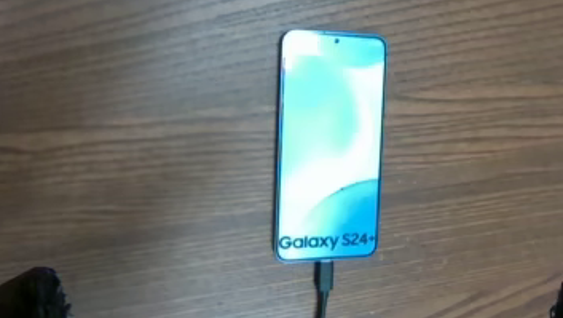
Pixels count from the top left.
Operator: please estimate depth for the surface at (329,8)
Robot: 35.1 centimetres.
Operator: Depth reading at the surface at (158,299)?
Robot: 35.8 centimetres from the camera.
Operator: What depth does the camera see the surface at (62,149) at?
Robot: Estimated at 32.9 centimetres.
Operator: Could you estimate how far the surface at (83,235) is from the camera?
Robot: Maybe 34.0 centimetres.
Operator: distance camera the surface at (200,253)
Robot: Estimated at 35.8 centimetres.
